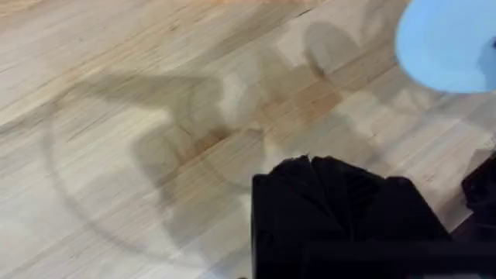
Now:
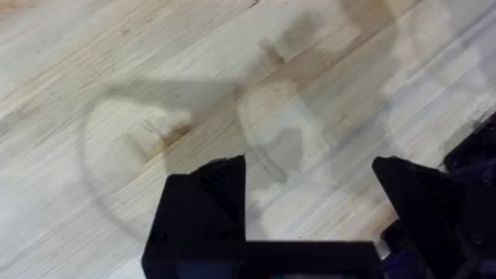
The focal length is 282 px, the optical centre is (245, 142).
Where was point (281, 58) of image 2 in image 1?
[322, 70]
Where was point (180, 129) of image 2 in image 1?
[218, 133]
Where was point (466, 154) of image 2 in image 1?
[482, 179]
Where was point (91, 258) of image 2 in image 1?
[114, 263]
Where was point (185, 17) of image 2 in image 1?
[234, 20]
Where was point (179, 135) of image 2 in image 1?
[217, 139]
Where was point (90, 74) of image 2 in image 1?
[133, 68]
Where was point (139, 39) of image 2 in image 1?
[186, 38]
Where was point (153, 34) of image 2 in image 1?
[200, 34]
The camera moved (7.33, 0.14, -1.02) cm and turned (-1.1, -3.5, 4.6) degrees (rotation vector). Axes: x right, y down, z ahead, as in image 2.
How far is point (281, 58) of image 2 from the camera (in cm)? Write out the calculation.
Match in image 1: (322, 70)
Lens distortion: small
Without the rotation = (322, 70) rotated by (1.1, 3.5, -4.6) degrees = (335, 56)
Shift in x = 335 - 281 = 54 px
Pixels from centre = 335 - 245 = 90 px
Depth = (focal length * move right - pixels from centre * move ahead) / shift = (282 * 7.33 - 90 * (-1.02)) / 54 = (2067.06 - (-91.8)) / 54 = 2158.86 / 54 = 40.0 cm
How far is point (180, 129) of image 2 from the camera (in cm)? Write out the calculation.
Match in image 1: (218, 133)
Lens distortion: small
Without the rotation = (218, 133) rotated by (1.1, 3.5, -4.6) degrees = (234, 129)
Shift in x = 234 - 180 = 54 px
Pixels from centre = 234 - 245 = -11 px
Depth = (focal length * move right - pixels from centre * move ahead) / shift = (282 * 7.33 - (-11) * (-1.02)) / 54 = (2067.06 - 11.22) / 54 = 2055.84 / 54 = 38.1 cm
